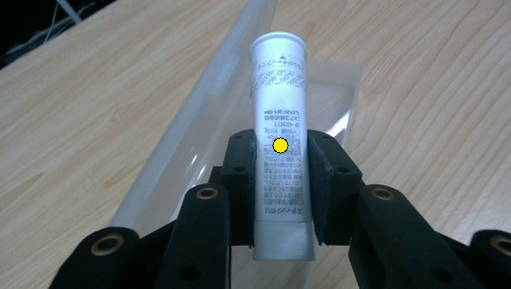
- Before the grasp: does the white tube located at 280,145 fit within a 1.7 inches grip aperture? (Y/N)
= Y
